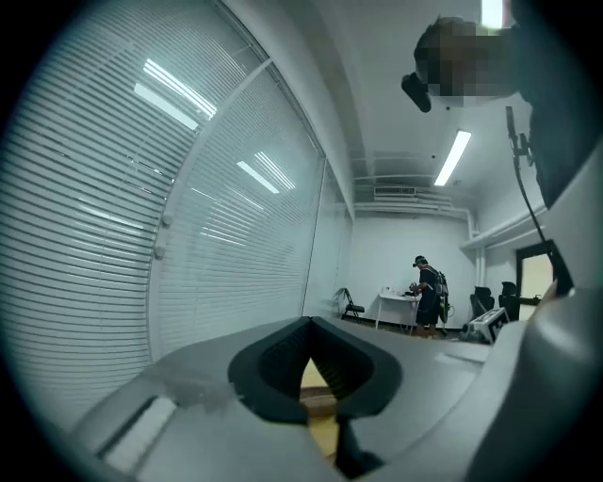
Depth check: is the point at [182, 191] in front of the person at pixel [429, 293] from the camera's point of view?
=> yes
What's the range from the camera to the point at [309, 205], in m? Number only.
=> 1.30
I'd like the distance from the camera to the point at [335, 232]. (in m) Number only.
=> 2.08
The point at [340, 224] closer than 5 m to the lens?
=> yes
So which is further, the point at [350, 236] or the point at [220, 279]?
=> point at [350, 236]
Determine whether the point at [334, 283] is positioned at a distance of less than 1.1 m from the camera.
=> no
